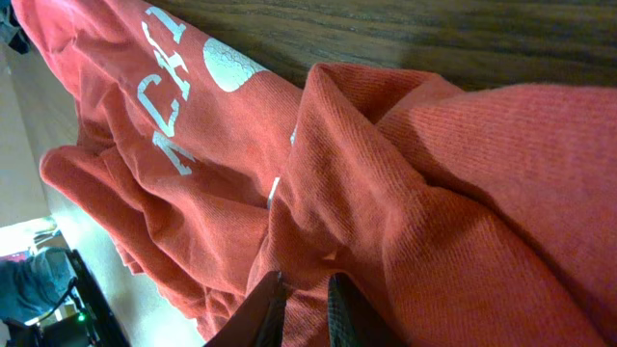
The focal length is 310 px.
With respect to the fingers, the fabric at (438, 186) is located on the right.
